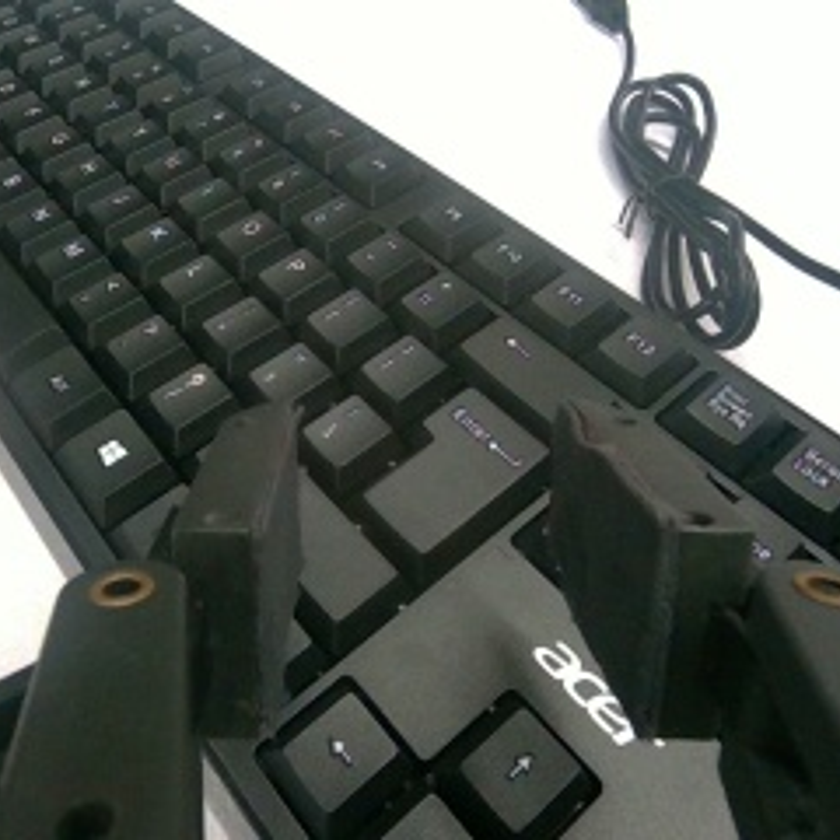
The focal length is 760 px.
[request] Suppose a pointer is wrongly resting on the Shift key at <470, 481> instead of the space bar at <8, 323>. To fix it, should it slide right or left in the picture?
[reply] left
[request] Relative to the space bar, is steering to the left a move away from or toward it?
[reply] toward
